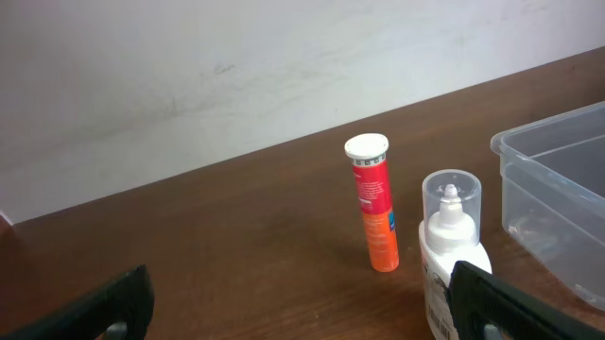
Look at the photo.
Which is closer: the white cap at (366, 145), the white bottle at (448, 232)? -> The white bottle.
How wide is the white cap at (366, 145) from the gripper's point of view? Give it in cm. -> 3.4 centimeters.
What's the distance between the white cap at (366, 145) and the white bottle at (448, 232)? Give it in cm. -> 9.1 centimeters.
